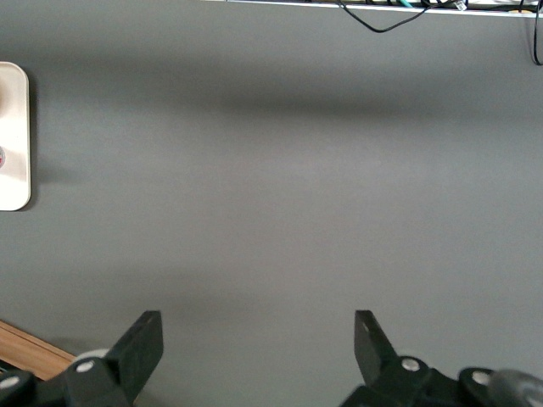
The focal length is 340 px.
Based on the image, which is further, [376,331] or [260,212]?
[260,212]

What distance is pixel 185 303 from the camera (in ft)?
2.053

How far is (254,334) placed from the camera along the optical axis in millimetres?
636

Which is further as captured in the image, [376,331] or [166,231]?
[166,231]

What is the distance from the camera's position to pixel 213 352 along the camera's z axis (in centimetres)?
63.9

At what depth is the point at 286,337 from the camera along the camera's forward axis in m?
0.640

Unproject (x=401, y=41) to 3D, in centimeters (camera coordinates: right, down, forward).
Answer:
(22.2, -28.5, 60.2)

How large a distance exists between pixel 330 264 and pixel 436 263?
0.654ft

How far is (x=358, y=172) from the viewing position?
2.008 ft

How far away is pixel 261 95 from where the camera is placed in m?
0.600

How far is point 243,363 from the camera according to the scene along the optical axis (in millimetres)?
644

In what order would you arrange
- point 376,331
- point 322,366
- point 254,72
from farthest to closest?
1. point 322,366
2. point 254,72
3. point 376,331

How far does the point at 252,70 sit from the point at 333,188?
0.256 meters

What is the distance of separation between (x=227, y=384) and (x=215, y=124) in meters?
0.493

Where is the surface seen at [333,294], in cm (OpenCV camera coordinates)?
(10.8, 17.7, 63.6)

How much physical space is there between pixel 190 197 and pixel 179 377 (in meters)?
0.347

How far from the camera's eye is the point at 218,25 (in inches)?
23.25

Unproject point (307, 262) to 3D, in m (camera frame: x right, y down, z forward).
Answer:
(0.057, 0.114, 0.627)

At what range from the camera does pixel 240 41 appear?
593mm

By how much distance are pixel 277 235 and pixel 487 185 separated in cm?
39.6

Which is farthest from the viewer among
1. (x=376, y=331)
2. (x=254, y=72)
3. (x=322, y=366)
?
(x=322, y=366)

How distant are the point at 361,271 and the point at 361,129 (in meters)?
0.264
